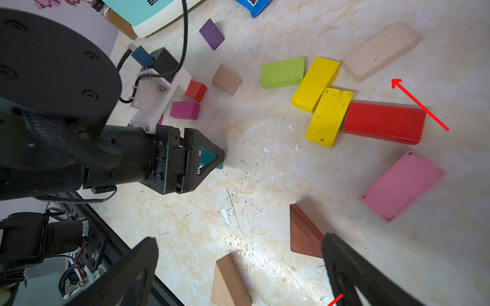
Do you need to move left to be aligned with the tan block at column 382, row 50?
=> No.
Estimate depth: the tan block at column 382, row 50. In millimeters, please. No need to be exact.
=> 184 mm.
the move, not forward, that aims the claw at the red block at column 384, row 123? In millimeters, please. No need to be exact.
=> 142 mm to the right / 32 mm up.
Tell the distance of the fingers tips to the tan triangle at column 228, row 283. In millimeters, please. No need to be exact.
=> 143 mm.
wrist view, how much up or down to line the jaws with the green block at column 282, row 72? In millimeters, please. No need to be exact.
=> 68 mm up.
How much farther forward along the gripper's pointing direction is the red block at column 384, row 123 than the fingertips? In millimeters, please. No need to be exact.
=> 100 mm.
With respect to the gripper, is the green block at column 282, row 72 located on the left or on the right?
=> Right.
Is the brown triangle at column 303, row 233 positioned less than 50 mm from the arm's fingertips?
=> No.
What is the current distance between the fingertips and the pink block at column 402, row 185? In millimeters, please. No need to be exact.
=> 157 mm.
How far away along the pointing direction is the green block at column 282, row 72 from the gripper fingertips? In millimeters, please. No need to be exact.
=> 192 mm.
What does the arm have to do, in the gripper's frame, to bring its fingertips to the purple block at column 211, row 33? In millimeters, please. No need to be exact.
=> 55 mm to the left / 122 mm up / 316 mm forward.
